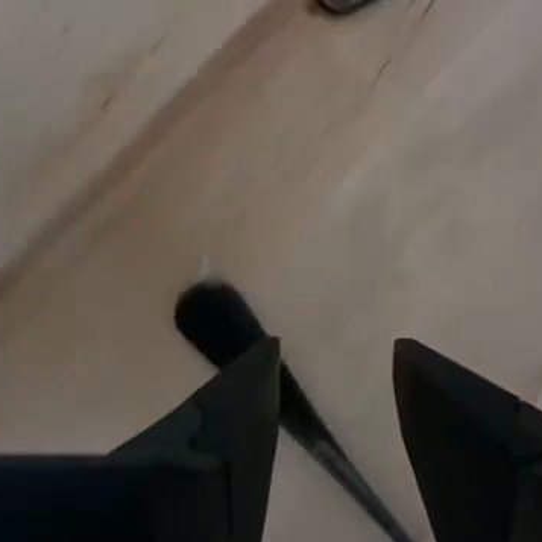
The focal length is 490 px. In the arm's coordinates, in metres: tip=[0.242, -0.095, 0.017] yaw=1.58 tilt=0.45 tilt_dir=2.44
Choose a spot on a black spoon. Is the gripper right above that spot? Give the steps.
Black spoon: at (219, 325)
Going straight down, the gripper lands at: (314, 350)
Error right in the image ~ -0.025 m
Error up in the image ~ 0.007 m
Image right, in the arm's axes = (cos(yaw), sin(yaw)) = (cos(1.58), sin(1.58)) = (-0.009, 1.000)
Image up, in the arm's axes = (-sin(yaw), cos(yaw)) = (-1.000, -0.009)
Move = error right * image right + error up * image up = -0.025 * (-0.009, 1.000) + 0.007 * (-1.000, -0.009) = (-0.007, -0.025) m
New position = tip + move = (0.242, -0.095) + (-0.007, -0.025) = (0.235, -0.120) m
Length of the move = sqrt((-0.007)**2 + (-0.025)**2) = 0.026 m
Lined up (within 0.02 m)? 0.026 >= 0.02, so no
